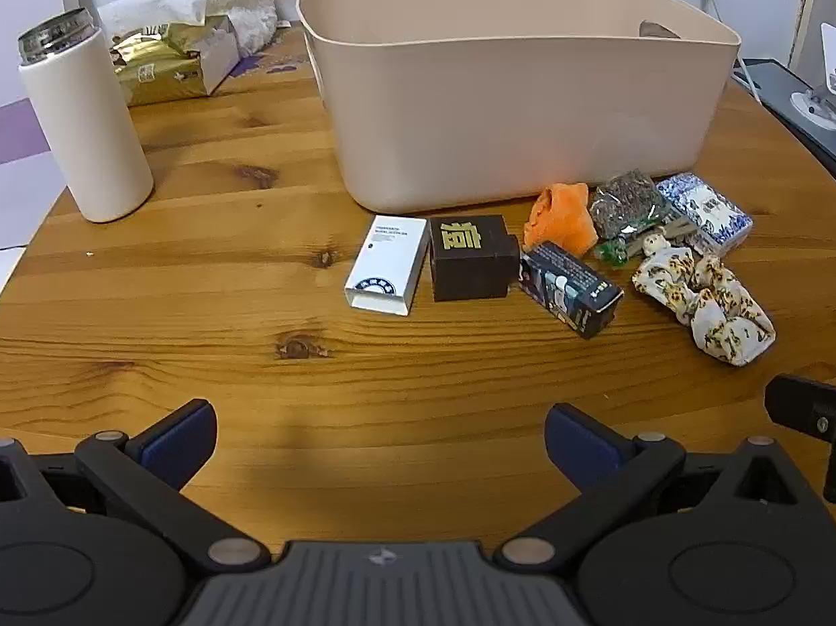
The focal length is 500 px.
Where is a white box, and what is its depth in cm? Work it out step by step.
Position in the image: (388, 263)
Edges: (358, 254), (420, 272)
Apparent size = sqrt((420 - 358)^2 + (272 - 254)^2) = 65 px
Actual size ≈ 3.5 cm
Depth = focal length * actual size / apparent size = 500 * 3.5 / 65 = 26.9 cm
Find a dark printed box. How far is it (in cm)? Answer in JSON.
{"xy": [573, 288], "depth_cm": 23.3}
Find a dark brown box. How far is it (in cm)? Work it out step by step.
Position in the image: (472, 257)
Edges: (429, 259), (519, 256)
Apparent size = sqrt((519 - 429)^2 + (259 - 256)^2) = 90 px
Actual size ≈ 4.5 cm
Depth = focal length * actual size / apparent size = 500 * 4.5 / 90 = 25.0 cm
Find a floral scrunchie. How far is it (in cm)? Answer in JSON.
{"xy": [707, 305], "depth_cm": 22.4}
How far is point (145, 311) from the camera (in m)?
0.273
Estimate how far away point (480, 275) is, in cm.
25.1
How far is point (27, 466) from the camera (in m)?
0.072
